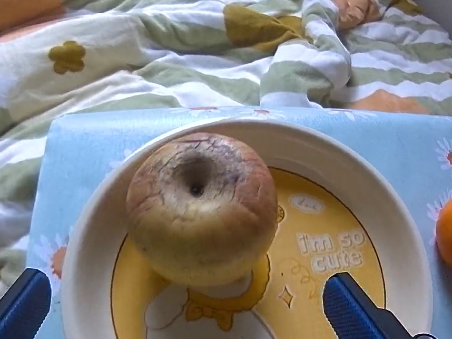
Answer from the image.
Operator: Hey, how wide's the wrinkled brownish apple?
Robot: 0.068 m
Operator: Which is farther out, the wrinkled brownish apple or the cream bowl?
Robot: The cream bowl
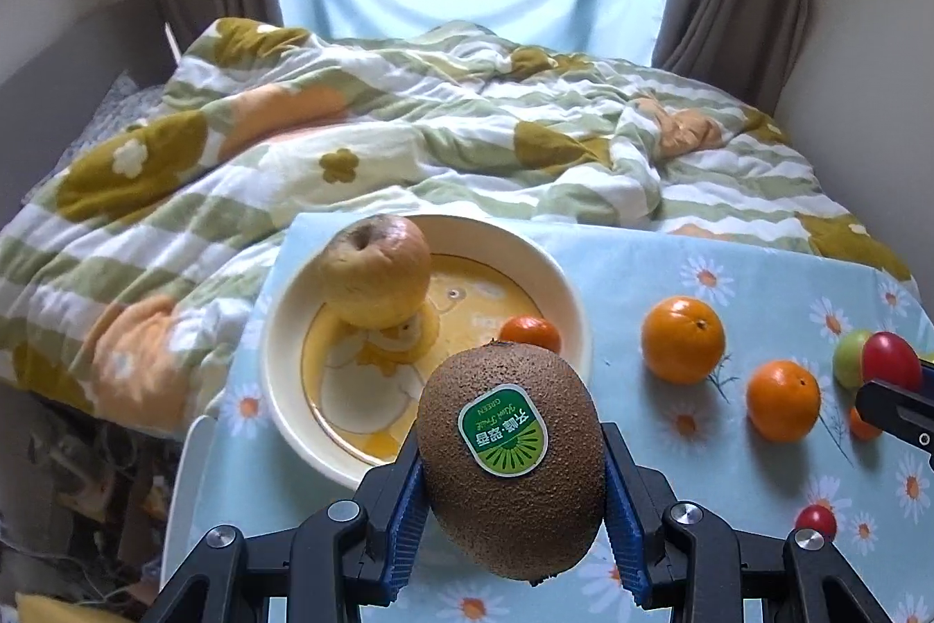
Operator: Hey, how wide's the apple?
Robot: 0.071 m
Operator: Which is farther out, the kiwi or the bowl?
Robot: The bowl
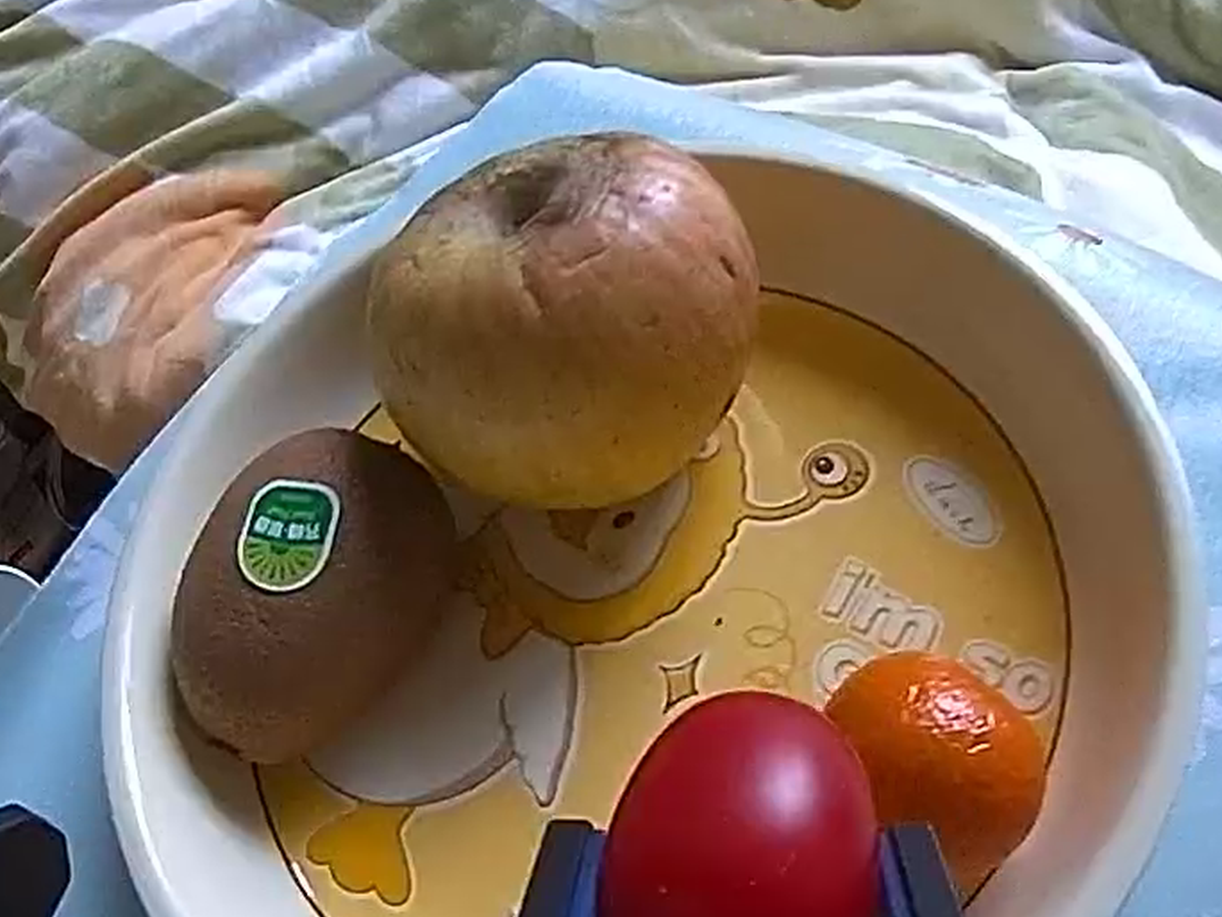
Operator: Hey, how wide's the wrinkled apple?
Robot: 0.071 m
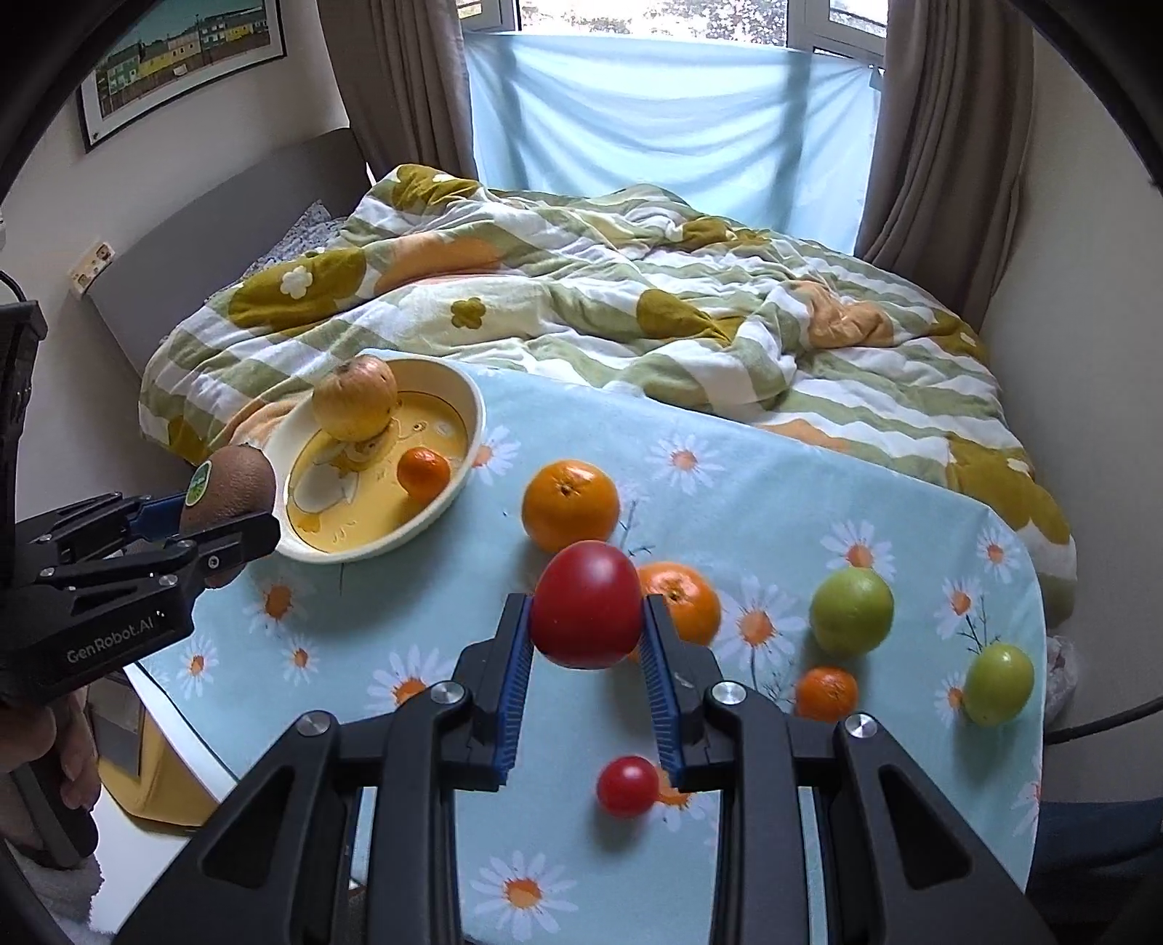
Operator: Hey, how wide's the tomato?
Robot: 0.028 m
